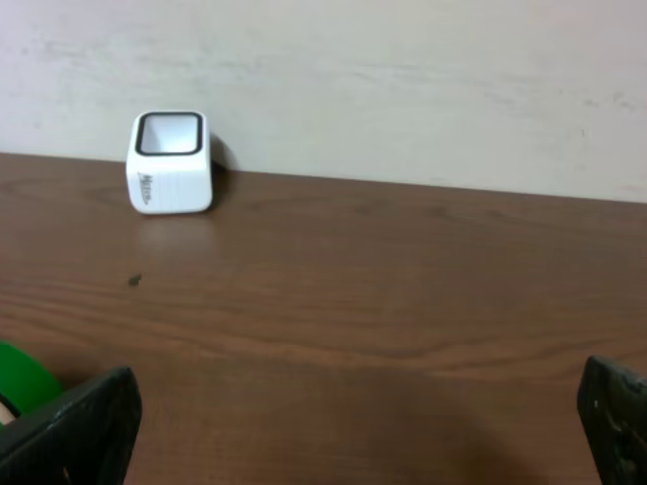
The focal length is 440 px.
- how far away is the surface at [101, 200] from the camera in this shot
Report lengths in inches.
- around 20.9 inches
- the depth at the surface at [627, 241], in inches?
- around 19.2 inches
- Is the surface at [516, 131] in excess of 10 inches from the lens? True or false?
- true
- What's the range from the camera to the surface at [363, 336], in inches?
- around 13.6 inches
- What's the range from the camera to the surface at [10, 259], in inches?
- around 16.6 inches
